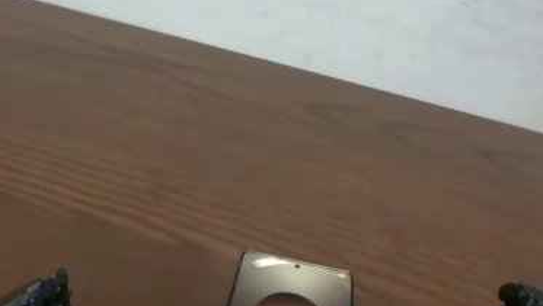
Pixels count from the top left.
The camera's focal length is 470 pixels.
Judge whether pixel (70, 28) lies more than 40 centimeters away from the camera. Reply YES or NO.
YES.
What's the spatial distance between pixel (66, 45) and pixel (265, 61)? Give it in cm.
I'd say 23.5 centimeters.
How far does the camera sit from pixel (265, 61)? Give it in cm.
Looks like 61.2 centimeters.
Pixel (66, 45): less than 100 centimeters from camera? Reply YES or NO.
YES.
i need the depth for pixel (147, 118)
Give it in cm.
44.7 centimeters.
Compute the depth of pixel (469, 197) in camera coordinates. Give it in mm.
It's roughly 442 millimeters from the lens.
